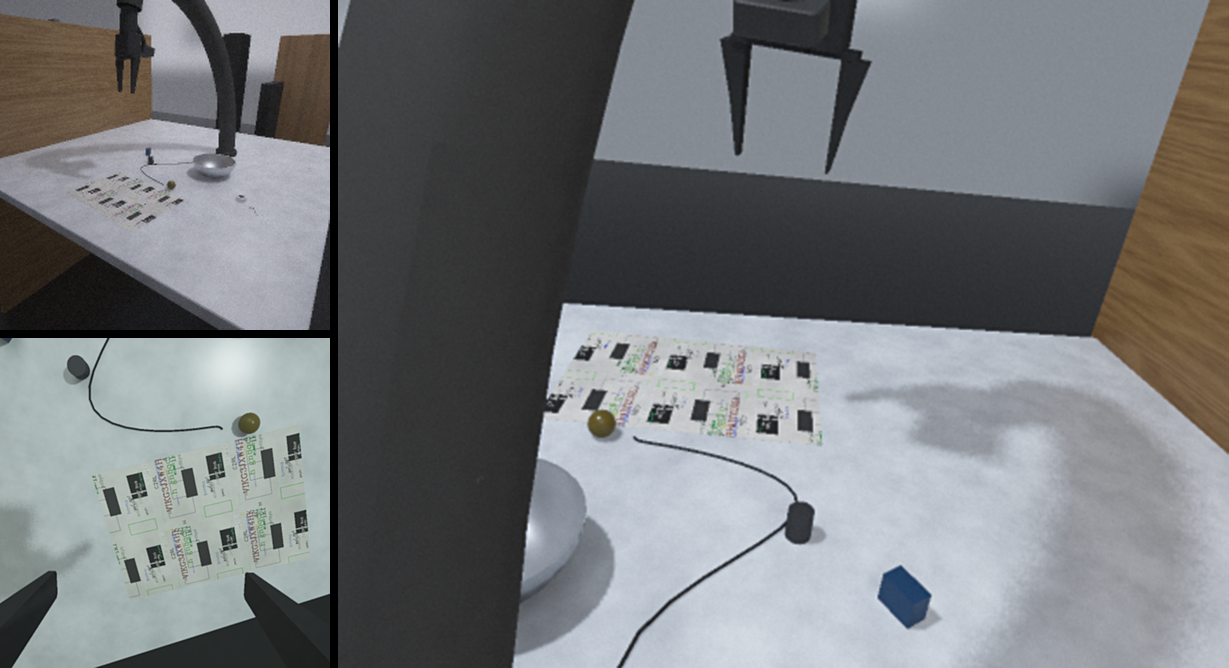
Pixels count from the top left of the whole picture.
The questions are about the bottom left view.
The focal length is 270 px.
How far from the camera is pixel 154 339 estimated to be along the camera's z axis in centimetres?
33.8

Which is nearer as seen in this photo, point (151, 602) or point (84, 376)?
point (84, 376)

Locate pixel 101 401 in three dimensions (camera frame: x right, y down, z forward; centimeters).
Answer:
(-8.4, -13.4, 35.2)

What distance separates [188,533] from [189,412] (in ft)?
0.574

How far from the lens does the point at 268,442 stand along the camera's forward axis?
38.5 centimetres

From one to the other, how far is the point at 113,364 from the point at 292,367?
0.233m

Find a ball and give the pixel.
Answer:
[249,423]

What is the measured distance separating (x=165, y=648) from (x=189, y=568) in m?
1.127

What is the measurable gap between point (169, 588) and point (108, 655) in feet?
0.548

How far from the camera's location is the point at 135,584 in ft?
1.405

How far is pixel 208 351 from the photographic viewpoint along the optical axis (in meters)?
0.347

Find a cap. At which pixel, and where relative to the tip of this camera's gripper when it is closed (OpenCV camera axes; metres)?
(78, 367), offset (-0.096, -0.194, 0.201)

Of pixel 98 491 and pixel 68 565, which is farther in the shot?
pixel 68 565

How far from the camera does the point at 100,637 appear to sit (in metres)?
0.450

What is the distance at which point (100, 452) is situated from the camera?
1.212ft

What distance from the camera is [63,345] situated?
0.331m

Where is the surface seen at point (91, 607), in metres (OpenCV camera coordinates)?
(-0.119, 0.170, 0.433)

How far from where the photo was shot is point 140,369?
34.6 centimetres

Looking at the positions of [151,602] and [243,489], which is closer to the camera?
[243,489]
